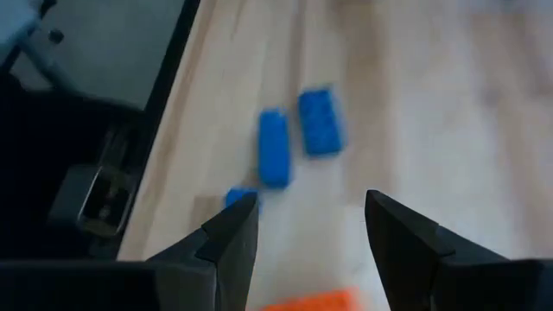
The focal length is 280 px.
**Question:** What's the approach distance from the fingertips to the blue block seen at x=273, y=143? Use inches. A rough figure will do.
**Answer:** 5 in

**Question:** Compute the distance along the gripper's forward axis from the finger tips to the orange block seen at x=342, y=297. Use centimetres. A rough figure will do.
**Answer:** 6 cm

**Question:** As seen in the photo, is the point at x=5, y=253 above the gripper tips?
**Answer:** no

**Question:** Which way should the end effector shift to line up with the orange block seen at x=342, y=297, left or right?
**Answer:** right

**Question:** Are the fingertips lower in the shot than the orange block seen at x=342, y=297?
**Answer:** no

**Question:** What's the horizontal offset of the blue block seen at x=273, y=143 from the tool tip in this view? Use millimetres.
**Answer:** 18 mm left

